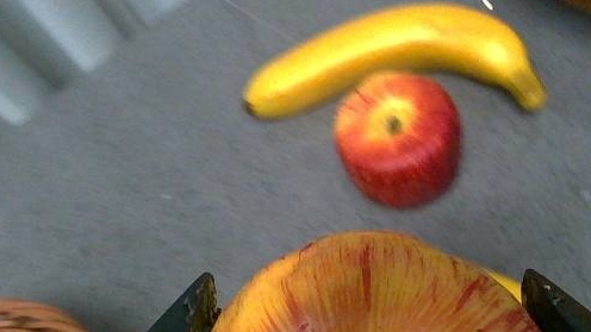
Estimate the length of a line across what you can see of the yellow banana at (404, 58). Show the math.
Real size: about 16.4 cm
Edges: (270, 62), (528, 55)
Size in pixels = sqrt((528 - 270)^2 + (62 - 55)^2) = 258 px
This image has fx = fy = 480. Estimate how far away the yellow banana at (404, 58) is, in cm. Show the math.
Depth = focal length * real size / size in pixels = 480 * 16.4 / 258 = 30.5 cm
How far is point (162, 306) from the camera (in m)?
0.28
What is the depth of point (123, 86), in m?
0.42
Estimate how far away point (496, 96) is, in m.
0.30
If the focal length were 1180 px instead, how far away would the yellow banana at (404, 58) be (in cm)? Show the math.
Depth = focal length * real size / size in pixels = 1180 * 16.4 / 258 = 75.0 cm
